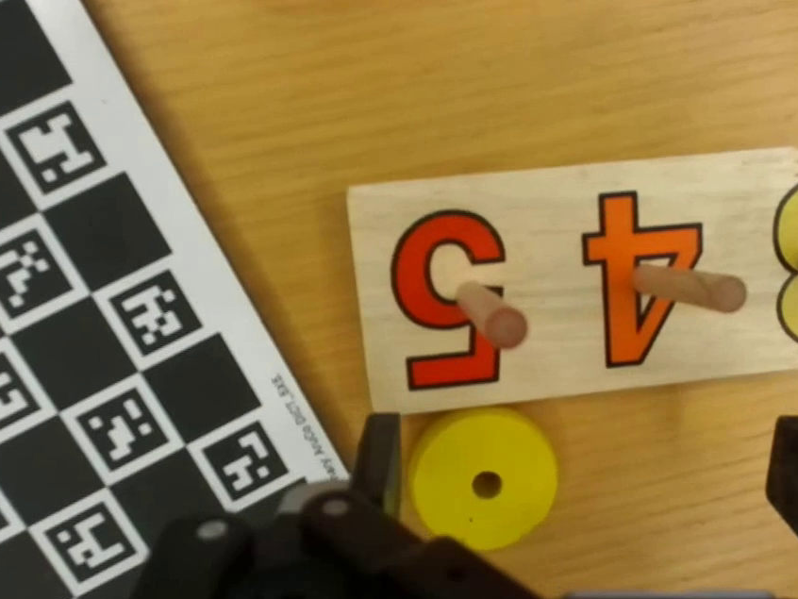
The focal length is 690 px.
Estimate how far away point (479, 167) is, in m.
0.165
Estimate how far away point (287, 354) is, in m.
0.168
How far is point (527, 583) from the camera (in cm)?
18.7
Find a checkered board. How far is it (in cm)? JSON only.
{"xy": [209, 377], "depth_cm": 16.0}
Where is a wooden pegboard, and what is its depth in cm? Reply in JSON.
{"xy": [549, 358], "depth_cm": 16.3}
